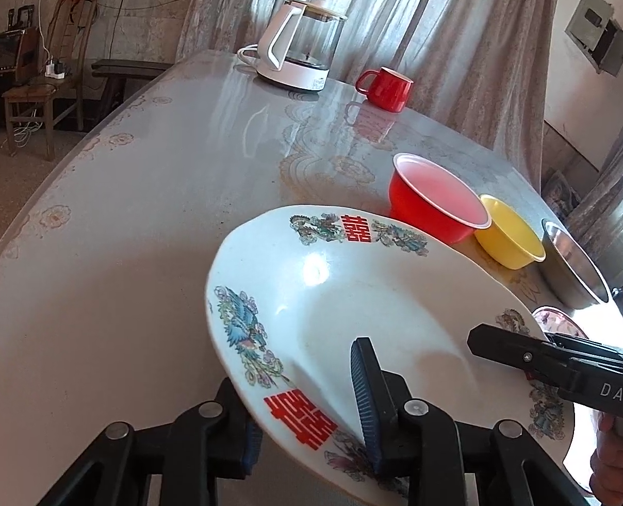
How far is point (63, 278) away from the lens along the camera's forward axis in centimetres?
14.7

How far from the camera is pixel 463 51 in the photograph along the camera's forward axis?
1396mm

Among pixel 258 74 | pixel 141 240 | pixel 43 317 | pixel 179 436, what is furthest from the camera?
pixel 258 74

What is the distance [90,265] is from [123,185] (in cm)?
8.4

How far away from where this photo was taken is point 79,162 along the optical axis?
0.710 feet

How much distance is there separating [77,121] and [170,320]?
2141mm

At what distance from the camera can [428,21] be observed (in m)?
1.346

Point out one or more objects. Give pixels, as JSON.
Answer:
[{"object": "metal bowl", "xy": [574, 270]}]

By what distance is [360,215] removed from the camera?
0.686 ft

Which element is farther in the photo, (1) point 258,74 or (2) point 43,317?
(1) point 258,74

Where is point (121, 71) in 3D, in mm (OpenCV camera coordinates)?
(-1030, -1000, 1290)

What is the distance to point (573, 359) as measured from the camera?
0.107m

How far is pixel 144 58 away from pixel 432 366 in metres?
2.100

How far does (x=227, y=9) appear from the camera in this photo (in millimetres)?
1301

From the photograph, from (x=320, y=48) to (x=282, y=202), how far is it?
39.5cm

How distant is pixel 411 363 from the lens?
0.530 ft

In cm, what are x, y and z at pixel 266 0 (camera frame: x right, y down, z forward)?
(-23.8, -134.7, 128.2)

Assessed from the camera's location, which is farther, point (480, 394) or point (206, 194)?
point (206, 194)
